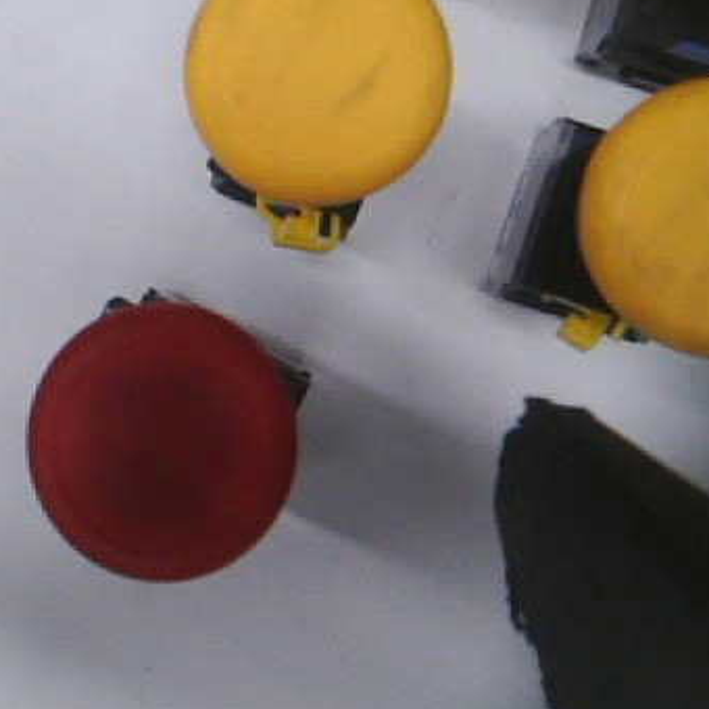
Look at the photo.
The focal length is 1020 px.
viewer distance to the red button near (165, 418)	14 centimetres.
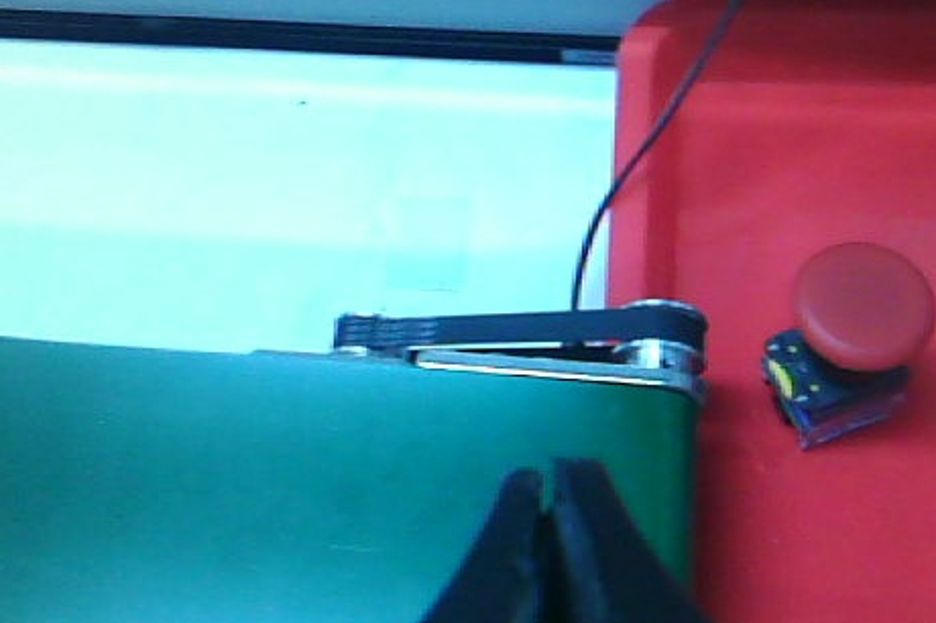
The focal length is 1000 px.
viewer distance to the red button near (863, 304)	27 centimetres.
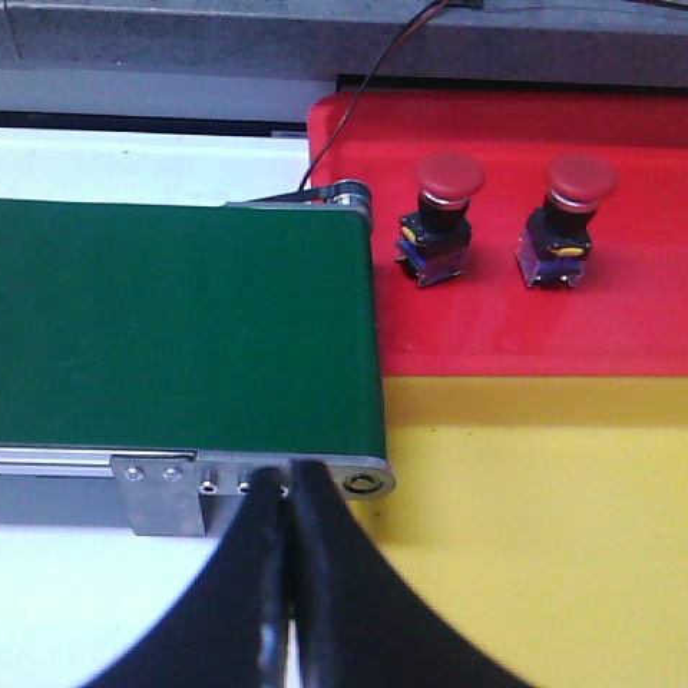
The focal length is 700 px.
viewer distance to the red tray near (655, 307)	42 centimetres.
